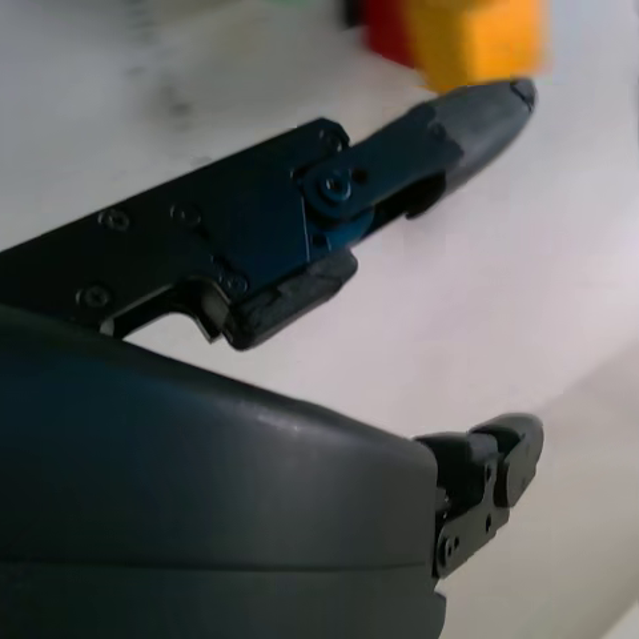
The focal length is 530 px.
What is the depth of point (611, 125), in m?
0.499
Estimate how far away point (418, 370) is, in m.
0.540
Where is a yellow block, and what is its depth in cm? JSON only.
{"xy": [466, 40], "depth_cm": 24.4}
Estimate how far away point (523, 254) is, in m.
0.534
